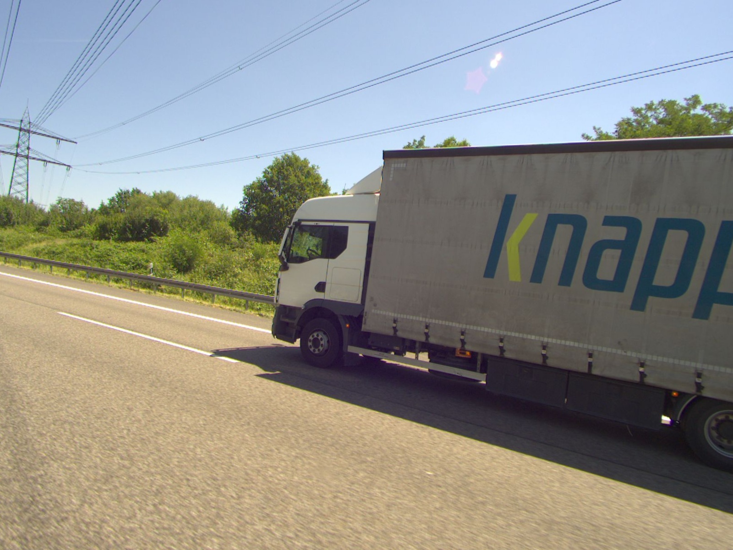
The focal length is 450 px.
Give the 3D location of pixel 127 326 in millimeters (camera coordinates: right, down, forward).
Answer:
(-5451, 1123, 10227)

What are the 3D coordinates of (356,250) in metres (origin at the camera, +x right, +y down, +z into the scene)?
(-0.17, -0.42, 7.93)

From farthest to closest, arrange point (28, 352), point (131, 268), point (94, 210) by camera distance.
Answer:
point (94, 210)
point (131, 268)
point (28, 352)

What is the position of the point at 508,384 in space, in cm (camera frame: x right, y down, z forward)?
(202, 150, 642)

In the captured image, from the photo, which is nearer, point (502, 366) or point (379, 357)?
point (502, 366)

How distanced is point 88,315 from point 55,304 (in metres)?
2.14

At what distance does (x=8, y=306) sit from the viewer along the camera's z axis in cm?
1088

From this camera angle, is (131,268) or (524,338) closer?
(524,338)

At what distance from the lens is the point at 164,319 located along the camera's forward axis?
12222 millimetres

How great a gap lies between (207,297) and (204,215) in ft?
171

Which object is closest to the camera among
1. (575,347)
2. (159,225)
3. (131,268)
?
(575,347)

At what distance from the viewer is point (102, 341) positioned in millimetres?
7978

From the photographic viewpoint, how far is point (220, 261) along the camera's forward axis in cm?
2463

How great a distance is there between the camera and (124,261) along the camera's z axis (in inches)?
1099

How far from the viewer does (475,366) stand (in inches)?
327

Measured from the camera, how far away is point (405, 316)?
23.5 feet

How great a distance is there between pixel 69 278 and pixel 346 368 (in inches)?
896

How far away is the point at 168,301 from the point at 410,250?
547 inches

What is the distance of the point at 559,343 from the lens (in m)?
5.99

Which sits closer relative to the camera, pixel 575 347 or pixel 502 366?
pixel 575 347

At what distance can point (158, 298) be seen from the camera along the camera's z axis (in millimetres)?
19500

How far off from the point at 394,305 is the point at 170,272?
19.5 metres

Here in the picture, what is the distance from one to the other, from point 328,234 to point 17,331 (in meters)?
5.75
